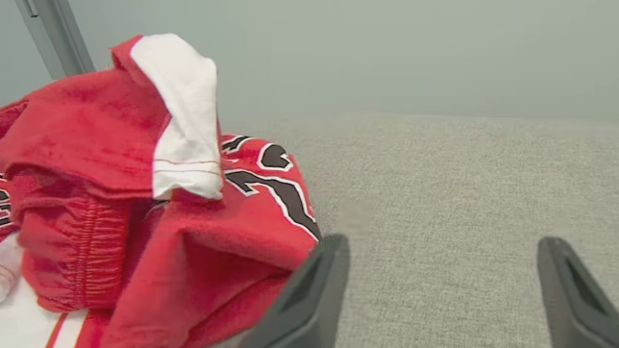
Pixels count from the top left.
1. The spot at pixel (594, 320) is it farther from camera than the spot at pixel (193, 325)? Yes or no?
No
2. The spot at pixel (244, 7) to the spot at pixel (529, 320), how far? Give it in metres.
0.680 m
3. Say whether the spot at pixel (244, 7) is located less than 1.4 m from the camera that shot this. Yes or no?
Yes
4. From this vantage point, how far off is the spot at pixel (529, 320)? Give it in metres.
0.207 m
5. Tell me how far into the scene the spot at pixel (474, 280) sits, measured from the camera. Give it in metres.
0.238 m
